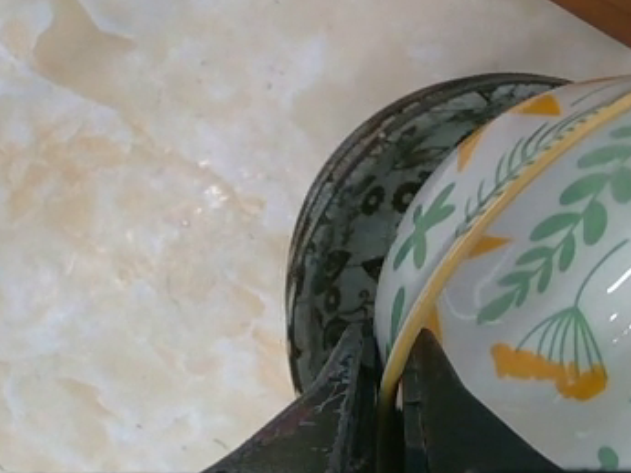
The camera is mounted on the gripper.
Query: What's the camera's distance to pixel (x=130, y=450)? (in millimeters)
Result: about 277mm
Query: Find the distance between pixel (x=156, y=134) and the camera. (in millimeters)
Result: about 260mm
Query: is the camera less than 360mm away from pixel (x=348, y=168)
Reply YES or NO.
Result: YES
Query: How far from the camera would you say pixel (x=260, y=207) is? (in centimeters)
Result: about 26.2cm
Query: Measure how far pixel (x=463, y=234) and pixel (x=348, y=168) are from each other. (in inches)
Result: about 2.5in
